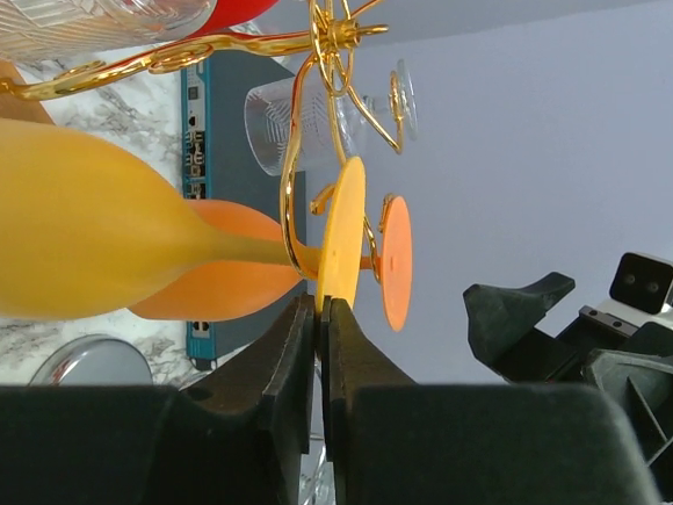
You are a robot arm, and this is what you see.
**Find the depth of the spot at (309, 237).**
34.2 inches

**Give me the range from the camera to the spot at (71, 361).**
16.8 inches

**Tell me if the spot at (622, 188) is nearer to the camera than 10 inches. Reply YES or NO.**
NO

